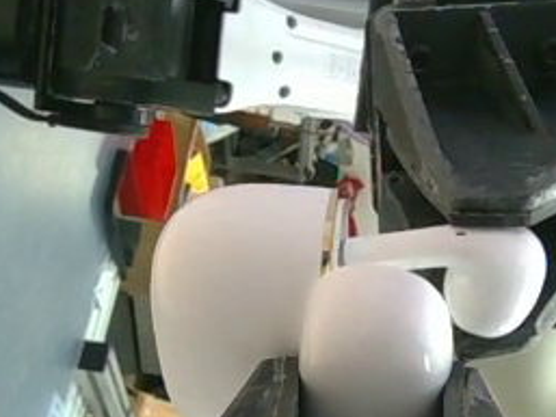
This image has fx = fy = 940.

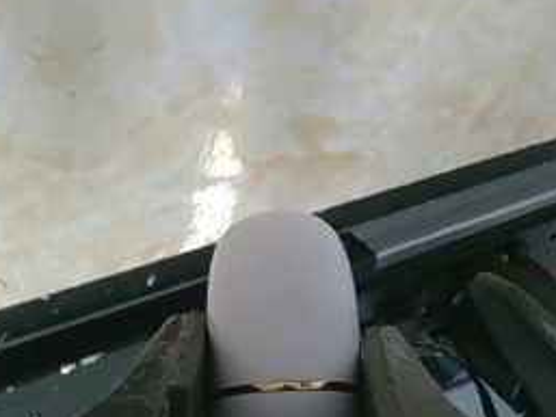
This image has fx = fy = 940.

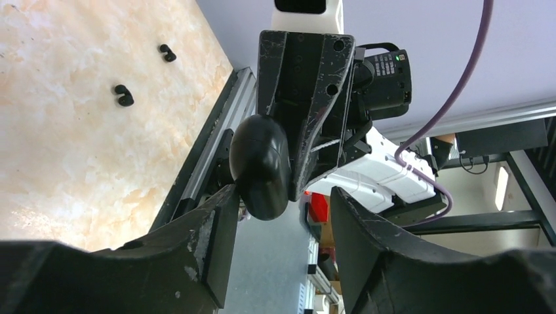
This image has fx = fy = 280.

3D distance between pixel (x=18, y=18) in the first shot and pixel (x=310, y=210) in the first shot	0.34 m
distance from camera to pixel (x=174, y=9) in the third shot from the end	0.44 m
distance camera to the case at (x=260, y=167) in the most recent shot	0.13 m
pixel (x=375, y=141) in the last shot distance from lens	0.38 m
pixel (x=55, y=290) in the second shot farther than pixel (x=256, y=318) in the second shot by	0.18 m
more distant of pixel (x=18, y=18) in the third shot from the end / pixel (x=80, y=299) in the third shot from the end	pixel (x=80, y=299) in the third shot from the end
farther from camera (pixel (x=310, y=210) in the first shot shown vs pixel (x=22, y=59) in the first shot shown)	pixel (x=22, y=59) in the first shot shown
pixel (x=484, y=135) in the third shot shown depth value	0.78 m
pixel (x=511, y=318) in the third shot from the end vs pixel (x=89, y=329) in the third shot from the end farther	pixel (x=89, y=329) in the third shot from the end
